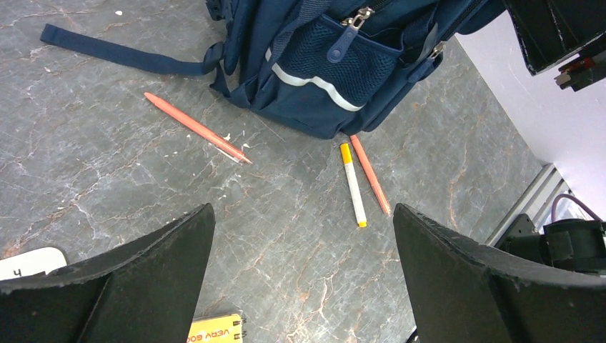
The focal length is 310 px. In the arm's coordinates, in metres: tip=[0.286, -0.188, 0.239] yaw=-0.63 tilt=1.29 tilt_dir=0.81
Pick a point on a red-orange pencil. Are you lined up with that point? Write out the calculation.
Red-orange pencil: pixel (163, 105)
Spot straight below the gripper: (224, 259)
Error right in the picture ≈ -0.088 m
Error up in the picture ≈ 0.170 m
Picture right, in the arm's axes = (cos(yaw), sin(yaw)) = (cos(-0.63), sin(-0.63)) = (0.808, -0.589)
Picture up, in the arm's axes = (-sin(yaw), cos(yaw)) = (0.589, 0.808)
Move = error right × picture right + error up × picture up = -0.088 × (0.808, -0.589) + 0.170 × (0.589, 0.808) = (0.029, 0.189) m
Target = tip + move = (0.286, -0.188) + (0.029, 0.189) = (0.315, 0.001) m
Distance to move = √(0.029² + 0.189²) = 0.191 m
Lined up (within 0.02 m)? 0.191 ≥ 0.02, so no
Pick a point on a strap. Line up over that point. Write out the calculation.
Strap: pixel (123, 55)
Spot straight below the gripper: (224, 259)
Error right in the picture ≈ -0.142 m
Error up in the picture ≈ 0.228 m
Picture right, in the arm's axes = (cos(yaw), sin(yaw)) = (cos(-0.63), sin(-0.63)) = (0.808, -0.589)
Picture up, in the arm's axes = (-sin(yaw), cos(yaw)) = (0.589, 0.808)
Move = error right × picture right + error up × picture up = -0.142 × (0.808, -0.589) + 0.228 × (0.589, 0.808) = (0.020, 0.268) m
Target = tip + move = (0.286, -0.188) + (0.020, 0.268) = (0.306, 0.080) m
Distance to move = √(0.020² + 0.268²) = 0.269 m
Already lined up (within 0.02 m)? 0.269 ≥ 0.02, so no
